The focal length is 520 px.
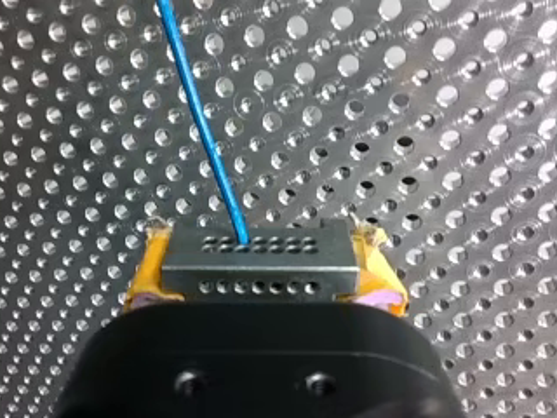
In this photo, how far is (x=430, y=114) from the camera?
234mm

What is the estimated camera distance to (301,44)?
0.763 ft

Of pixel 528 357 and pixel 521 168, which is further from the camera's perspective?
pixel 528 357

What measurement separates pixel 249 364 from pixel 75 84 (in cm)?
23.2

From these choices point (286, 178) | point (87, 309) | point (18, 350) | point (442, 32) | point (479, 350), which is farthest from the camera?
point (18, 350)

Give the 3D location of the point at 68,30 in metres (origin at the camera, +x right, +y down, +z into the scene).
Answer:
(-0.103, -0.088, 0.254)

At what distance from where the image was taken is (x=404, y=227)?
0.262m

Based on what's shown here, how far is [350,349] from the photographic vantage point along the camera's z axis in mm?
80

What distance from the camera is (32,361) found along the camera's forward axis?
380 millimetres

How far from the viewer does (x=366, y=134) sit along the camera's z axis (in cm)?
24.5

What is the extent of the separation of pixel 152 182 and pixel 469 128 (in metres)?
0.162

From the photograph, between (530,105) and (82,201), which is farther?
(82,201)

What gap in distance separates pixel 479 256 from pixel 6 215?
10.84 inches

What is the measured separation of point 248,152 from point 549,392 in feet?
0.680

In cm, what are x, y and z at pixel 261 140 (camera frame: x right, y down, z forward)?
(-0.8, -3.4, 26.0)

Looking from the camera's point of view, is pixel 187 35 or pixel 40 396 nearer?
pixel 187 35

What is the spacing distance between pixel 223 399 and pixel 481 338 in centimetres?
24.2

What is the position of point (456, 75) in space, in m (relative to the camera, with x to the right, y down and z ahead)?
(0.075, -0.056, 0.224)

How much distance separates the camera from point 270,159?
0.261 meters

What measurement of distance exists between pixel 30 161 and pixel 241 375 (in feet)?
0.870

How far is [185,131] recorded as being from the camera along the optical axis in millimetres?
265

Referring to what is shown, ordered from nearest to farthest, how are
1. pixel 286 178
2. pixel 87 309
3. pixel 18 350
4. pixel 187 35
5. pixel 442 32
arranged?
pixel 442 32 → pixel 187 35 → pixel 286 178 → pixel 87 309 → pixel 18 350

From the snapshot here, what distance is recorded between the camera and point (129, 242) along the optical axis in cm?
30.8
